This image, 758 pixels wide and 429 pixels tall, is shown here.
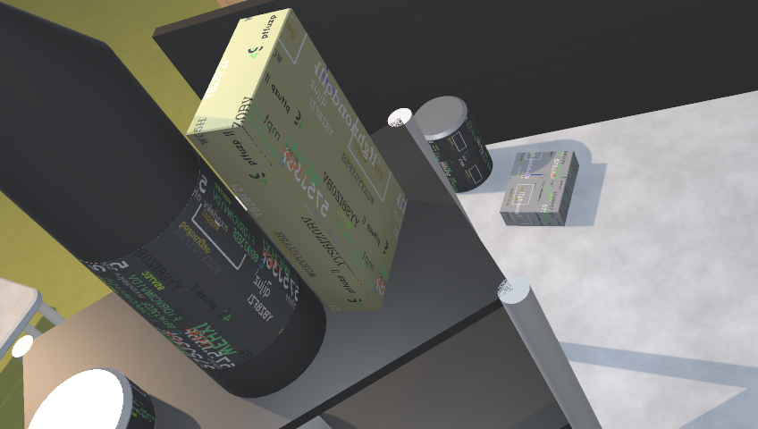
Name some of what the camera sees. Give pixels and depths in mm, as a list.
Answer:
- box [540, 189]: 1004 mm

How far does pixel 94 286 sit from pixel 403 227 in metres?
2.442

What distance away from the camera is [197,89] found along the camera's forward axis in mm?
1245

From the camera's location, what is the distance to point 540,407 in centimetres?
65.7

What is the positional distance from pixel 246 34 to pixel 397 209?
169mm

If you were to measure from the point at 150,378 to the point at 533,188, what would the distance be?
0.557 m

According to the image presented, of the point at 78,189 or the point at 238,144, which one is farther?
the point at 238,144

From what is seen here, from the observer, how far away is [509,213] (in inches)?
39.53

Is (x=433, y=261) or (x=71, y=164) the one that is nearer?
(x=71, y=164)

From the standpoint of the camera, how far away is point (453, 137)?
1018mm

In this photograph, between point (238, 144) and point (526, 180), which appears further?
point (526, 180)

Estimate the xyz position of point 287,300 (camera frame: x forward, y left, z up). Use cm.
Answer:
(52.1, 5.7, -5.3)

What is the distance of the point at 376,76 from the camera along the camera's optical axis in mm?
1180

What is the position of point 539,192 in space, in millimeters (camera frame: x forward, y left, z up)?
(1001, -190, 26)

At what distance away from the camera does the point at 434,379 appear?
712 mm

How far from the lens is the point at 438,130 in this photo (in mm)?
1020

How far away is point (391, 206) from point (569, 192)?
48.3 cm

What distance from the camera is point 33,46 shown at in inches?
15.05
